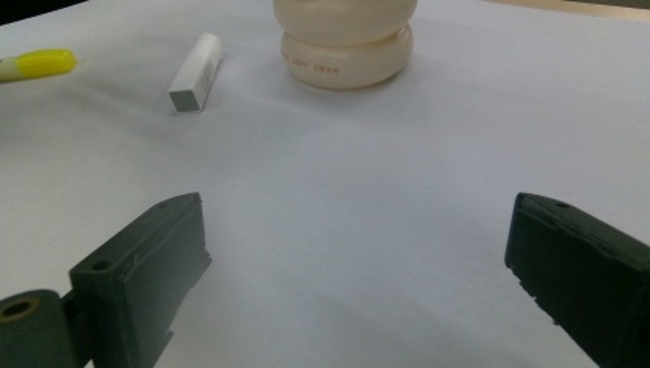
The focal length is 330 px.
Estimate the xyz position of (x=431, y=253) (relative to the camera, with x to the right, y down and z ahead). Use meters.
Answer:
(0.047, 0.031, 0.146)

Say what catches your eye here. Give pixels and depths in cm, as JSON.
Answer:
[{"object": "pot", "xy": [345, 51], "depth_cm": 22.2}]

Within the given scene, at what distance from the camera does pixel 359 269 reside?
0.144 meters

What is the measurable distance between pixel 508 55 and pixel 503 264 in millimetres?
199

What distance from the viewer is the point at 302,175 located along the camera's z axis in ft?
0.613

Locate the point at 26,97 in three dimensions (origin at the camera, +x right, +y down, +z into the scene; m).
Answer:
(-0.252, -0.073, 0.280)

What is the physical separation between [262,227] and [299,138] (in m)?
0.070

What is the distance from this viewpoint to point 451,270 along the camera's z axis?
0.139 meters

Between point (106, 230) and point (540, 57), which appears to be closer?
point (106, 230)

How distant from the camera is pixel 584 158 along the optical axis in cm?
17.9

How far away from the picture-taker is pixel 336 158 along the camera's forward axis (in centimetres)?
19.5

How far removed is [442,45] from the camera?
0.944 ft

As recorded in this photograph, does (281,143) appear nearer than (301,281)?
No

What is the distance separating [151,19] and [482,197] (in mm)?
420

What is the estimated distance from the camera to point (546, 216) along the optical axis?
77 millimetres

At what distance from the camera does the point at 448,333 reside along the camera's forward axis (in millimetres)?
122

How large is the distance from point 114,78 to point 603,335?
0.353 meters
